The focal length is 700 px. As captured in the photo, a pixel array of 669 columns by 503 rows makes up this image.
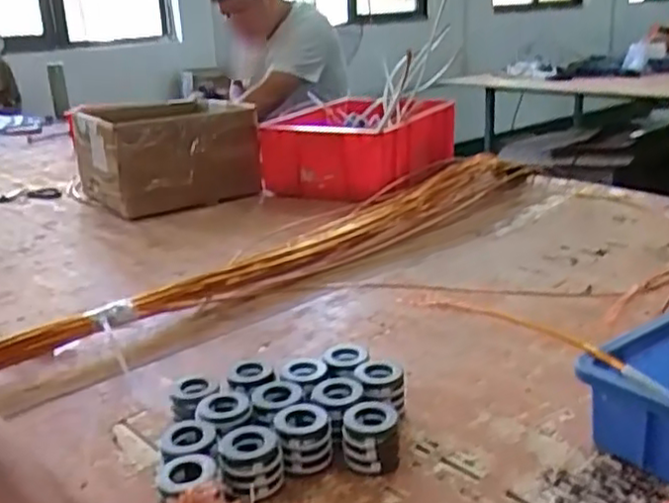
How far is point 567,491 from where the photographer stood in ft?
1.852

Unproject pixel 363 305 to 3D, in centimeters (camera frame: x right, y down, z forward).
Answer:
(3.9, 7.3, 95.0)

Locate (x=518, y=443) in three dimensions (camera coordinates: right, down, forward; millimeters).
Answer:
(165, 172, 632)

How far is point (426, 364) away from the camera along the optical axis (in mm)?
781

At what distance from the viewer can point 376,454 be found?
1.916ft

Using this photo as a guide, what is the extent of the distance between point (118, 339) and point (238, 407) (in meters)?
0.311

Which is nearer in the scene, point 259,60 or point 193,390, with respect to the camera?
point 193,390

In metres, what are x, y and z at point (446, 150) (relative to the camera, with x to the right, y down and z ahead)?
(0.257, -0.230, 1.623)

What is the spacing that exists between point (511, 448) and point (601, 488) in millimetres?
85

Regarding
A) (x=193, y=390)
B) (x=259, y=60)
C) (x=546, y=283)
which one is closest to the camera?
(x=193, y=390)

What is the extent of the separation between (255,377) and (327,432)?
11.7 centimetres

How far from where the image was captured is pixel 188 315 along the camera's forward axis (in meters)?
0.943

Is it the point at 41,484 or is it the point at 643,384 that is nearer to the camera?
the point at 41,484

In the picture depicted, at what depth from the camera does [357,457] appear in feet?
1.923

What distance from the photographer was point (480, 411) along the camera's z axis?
0.679 m

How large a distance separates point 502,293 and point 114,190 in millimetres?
941

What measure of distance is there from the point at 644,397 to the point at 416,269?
1.825 feet

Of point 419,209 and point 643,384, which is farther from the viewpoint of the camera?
point 419,209

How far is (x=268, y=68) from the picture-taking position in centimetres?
246.8

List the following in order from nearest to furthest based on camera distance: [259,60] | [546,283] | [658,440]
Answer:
[658,440]
[546,283]
[259,60]

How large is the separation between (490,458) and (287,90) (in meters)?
1.978

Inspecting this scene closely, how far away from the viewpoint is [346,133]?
149.6 cm

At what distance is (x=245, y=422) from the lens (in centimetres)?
61.2
